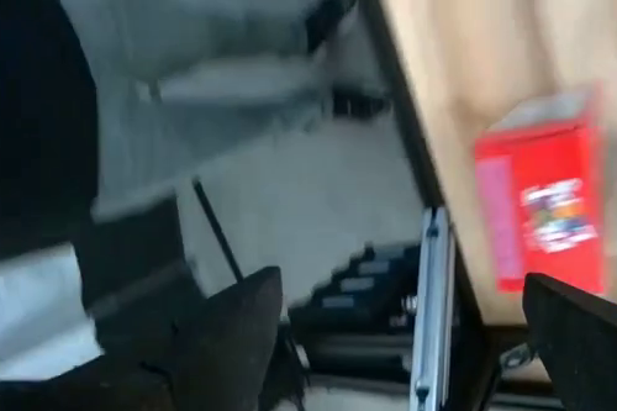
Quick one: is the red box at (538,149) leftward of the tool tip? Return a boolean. false
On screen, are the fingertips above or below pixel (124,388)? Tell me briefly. In the frame, the fingertips are above pixel (124,388).
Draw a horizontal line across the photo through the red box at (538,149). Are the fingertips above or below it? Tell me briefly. In the photo, the fingertips are below the red box at (538,149).
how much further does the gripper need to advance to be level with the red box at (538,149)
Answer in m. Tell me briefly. The gripper's remaining advance to be level with the red box at (538,149) is 0.059 metres.
